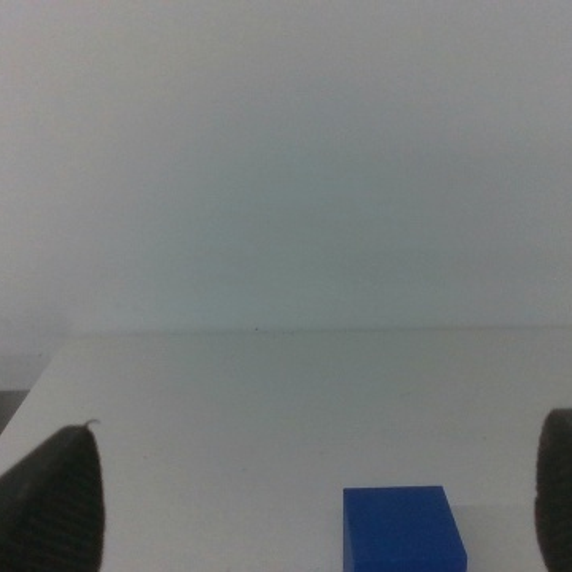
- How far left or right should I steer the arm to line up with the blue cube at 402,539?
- 4.5 cm to the right
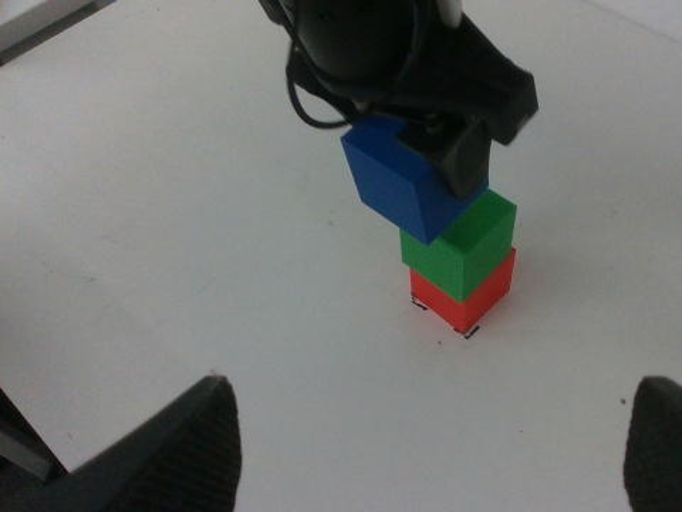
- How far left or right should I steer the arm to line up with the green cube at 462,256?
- 2.9 cm to the right
